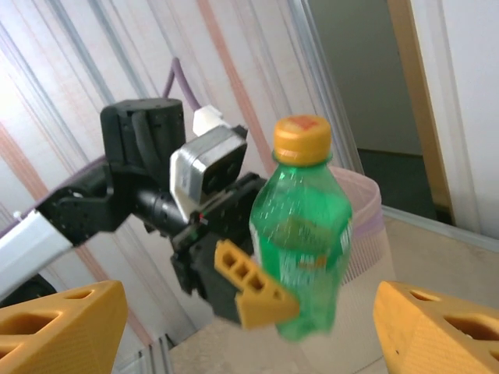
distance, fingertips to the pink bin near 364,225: 37.9cm
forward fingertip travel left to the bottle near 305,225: 7.6cm
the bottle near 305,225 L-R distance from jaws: Right 3.1cm
